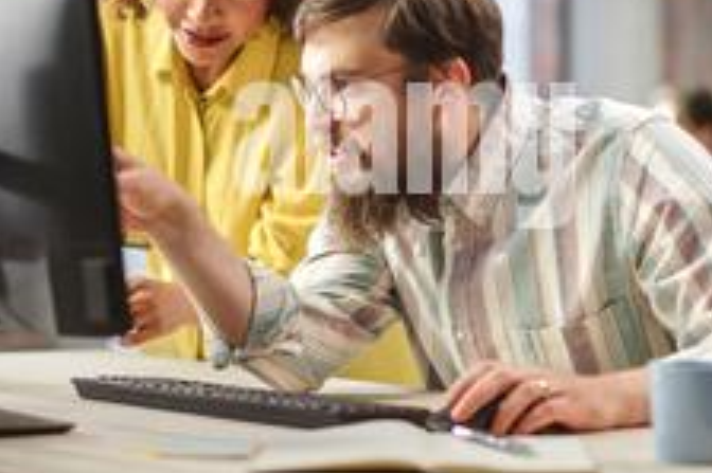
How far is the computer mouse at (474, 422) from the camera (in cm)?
167.0
